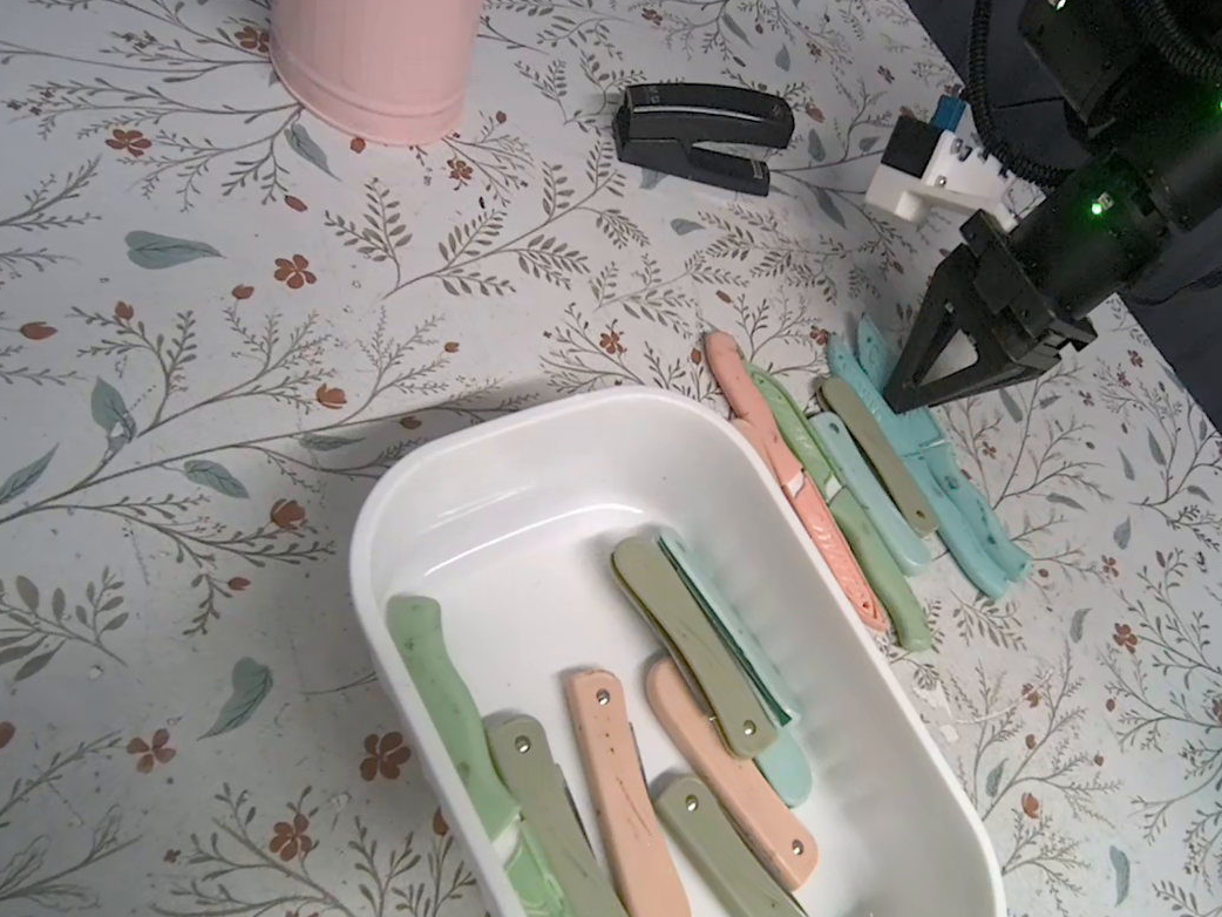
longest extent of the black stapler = 9.9 centimetres
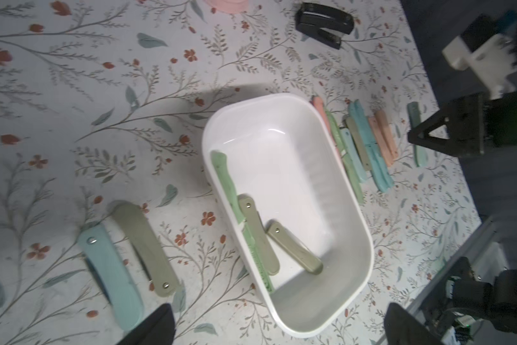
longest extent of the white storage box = 24.6 centimetres
